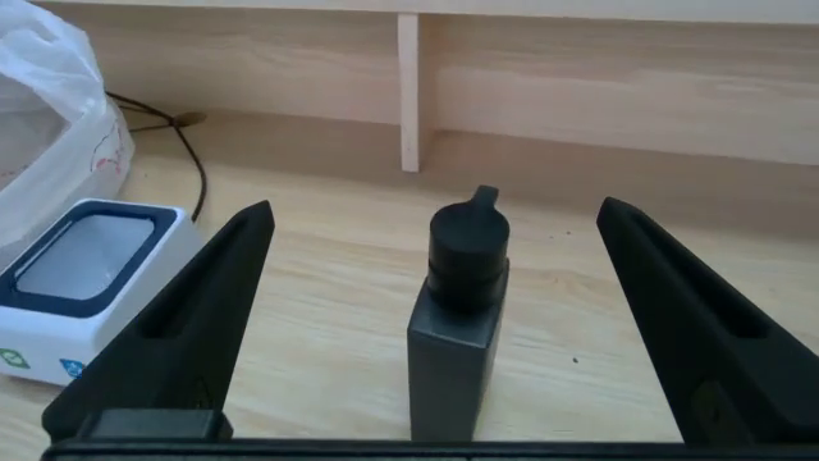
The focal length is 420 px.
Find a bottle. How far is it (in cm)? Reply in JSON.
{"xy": [453, 331], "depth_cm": 16.8}
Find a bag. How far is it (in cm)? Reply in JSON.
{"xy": [67, 145], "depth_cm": 35.4}
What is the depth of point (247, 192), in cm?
43.5
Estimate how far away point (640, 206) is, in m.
0.383
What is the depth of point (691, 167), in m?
0.424
